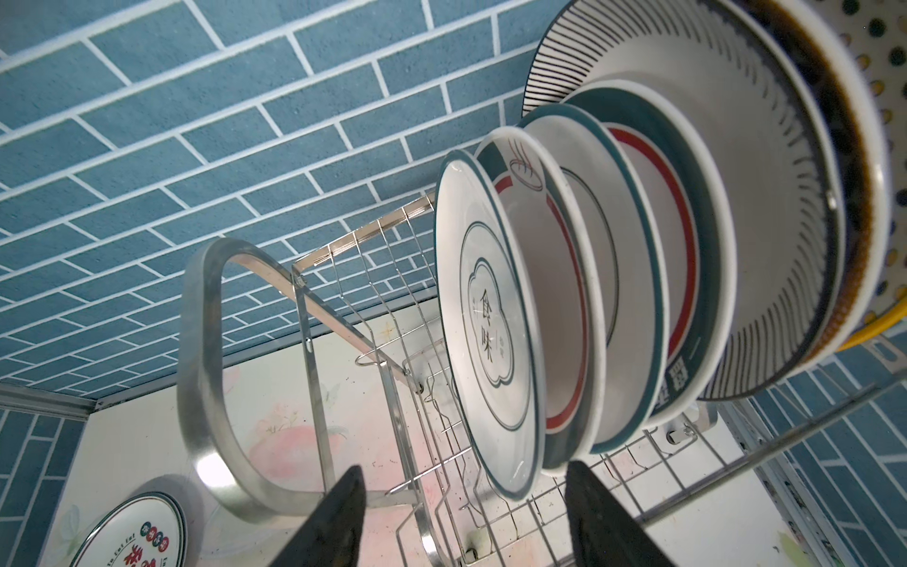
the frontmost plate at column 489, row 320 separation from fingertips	10 cm.
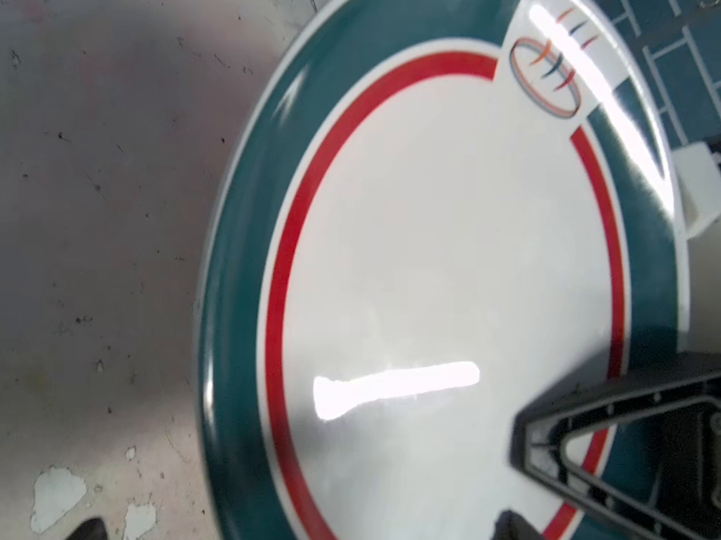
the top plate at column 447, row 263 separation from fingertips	8 cm.
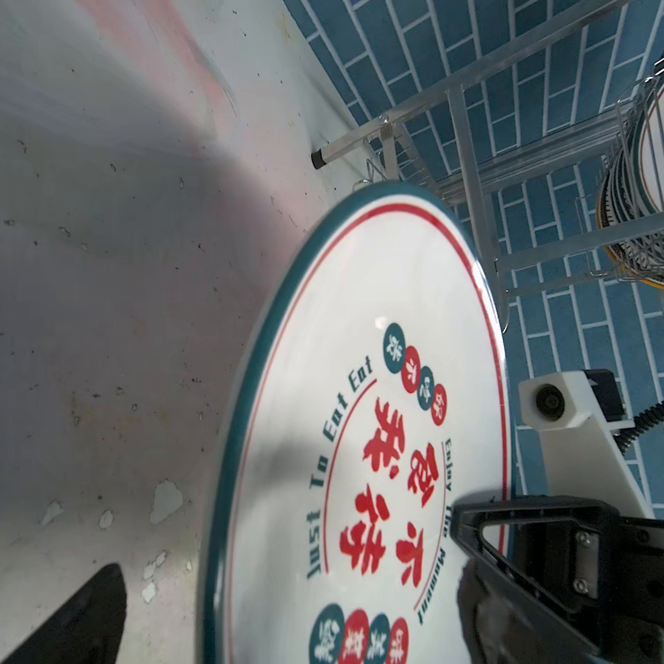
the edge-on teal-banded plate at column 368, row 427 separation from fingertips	6 cm.
